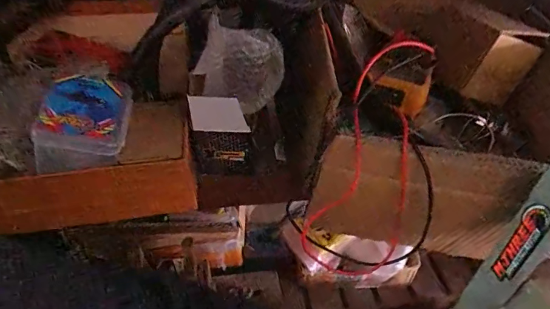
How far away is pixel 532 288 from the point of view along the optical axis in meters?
0.323

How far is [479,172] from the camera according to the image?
319 mm

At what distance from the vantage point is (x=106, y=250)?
59.6cm

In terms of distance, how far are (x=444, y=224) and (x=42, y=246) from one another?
546mm

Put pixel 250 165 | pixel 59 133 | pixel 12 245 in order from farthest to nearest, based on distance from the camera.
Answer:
pixel 12 245
pixel 250 165
pixel 59 133

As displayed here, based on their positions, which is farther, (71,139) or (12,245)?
(12,245)

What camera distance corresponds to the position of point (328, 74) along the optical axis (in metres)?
0.335

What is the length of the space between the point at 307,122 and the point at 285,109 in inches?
1.02

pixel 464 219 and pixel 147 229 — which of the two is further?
pixel 147 229

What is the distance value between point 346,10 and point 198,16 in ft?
0.524

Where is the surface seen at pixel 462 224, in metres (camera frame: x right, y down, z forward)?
(0.189, 0.071, 0.377)

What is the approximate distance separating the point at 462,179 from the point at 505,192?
0.145ft

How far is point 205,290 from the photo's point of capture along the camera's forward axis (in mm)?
670

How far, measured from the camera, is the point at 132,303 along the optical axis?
0.633 meters

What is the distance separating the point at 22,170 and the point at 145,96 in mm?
135

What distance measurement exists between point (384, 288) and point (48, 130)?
598 mm

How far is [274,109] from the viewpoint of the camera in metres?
0.358

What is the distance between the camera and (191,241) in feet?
2.059

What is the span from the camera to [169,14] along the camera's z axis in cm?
36.0

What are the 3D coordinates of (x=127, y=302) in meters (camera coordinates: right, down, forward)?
(-0.246, 0.246, 0.629)

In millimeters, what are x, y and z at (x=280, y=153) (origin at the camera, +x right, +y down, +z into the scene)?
(5, -1, 386)

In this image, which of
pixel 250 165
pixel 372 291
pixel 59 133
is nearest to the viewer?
pixel 59 133

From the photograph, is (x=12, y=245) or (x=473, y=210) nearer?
(x=473, y=210)
